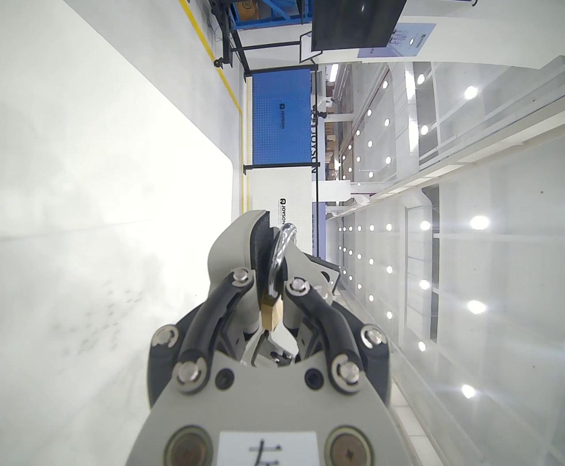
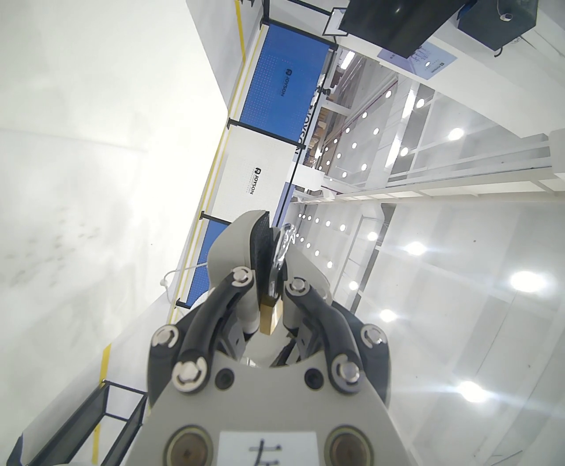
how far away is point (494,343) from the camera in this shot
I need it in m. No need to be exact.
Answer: 3.6 meters.
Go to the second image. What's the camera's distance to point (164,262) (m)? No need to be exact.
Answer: 0.6 meters.
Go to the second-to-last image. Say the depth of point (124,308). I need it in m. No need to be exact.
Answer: 0.3 meters.
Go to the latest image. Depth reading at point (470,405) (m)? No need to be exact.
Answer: 3.7 meters.
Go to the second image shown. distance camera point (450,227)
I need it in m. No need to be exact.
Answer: 4.5 meters.
